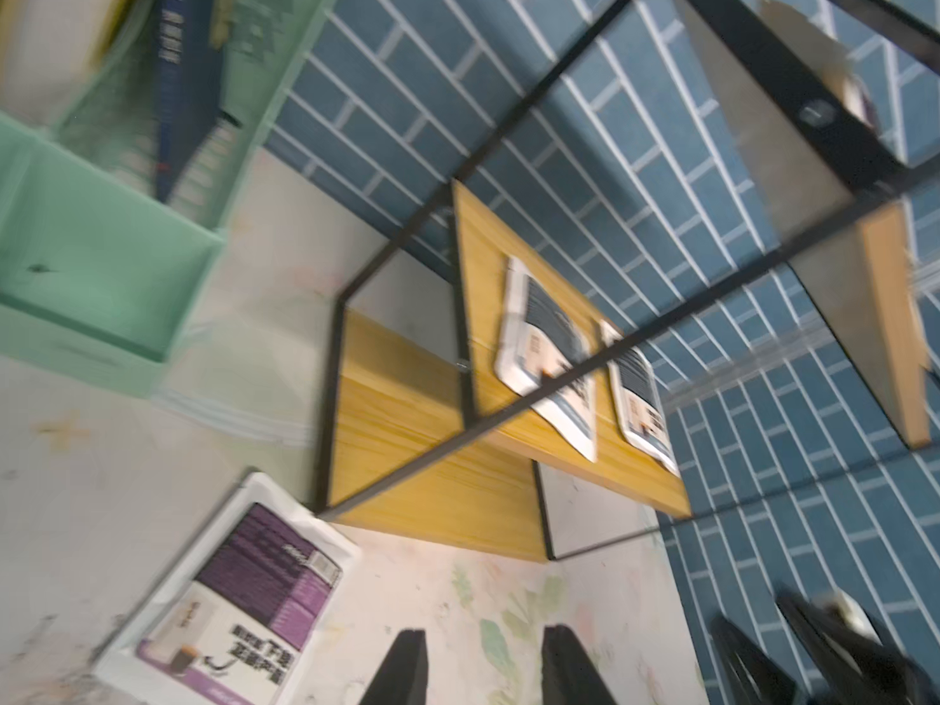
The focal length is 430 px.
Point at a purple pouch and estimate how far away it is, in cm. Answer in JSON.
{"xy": [243, 602], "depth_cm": 26.6}
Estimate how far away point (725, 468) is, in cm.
78.2
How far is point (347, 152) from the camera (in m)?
0.464
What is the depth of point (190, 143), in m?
0.348
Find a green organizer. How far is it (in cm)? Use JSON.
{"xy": [51, 245], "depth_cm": 24.2}
